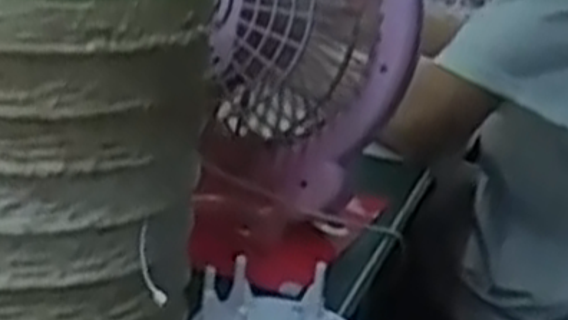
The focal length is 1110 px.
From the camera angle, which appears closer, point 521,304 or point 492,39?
point 492,39

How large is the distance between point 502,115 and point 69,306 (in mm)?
607

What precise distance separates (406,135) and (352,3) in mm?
361

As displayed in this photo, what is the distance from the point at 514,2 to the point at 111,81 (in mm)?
556

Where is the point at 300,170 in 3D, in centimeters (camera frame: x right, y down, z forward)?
(1.2, 0.7, 80.6)

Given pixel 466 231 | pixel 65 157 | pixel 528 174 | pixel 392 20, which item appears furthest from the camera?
pixel 466 231

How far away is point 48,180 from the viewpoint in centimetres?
54.0

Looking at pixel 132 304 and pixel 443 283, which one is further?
pixel 443 283

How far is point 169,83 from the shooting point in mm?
573

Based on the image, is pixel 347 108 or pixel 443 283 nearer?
pixel 347 108

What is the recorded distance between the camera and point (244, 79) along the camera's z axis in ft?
2.467

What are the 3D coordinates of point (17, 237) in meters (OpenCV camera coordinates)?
(-0.131, 0.038, 0.543)

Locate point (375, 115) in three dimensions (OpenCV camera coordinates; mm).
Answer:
(66, -32, 811)

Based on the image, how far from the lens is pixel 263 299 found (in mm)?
707

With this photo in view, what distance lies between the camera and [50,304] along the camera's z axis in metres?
0.561

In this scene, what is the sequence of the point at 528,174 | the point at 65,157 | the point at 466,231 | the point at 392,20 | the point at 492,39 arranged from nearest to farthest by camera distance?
the point at 65,157 → the point at 392,20 → the point at 492,39 → the point at 528,174 → the point at 466,231

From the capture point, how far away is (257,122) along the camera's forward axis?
0.792 meters

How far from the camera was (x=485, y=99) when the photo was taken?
1033 mm

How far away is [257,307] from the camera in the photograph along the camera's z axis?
2.317 feet

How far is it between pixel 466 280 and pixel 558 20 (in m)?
0.320

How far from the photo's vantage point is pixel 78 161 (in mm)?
536

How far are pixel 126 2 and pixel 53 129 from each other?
70 millimetres

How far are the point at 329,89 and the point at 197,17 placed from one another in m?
0.230
